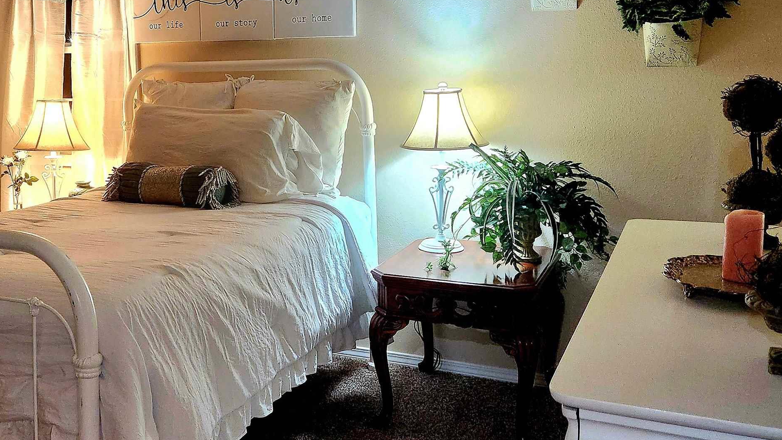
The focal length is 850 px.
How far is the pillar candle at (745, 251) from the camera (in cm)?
172.4
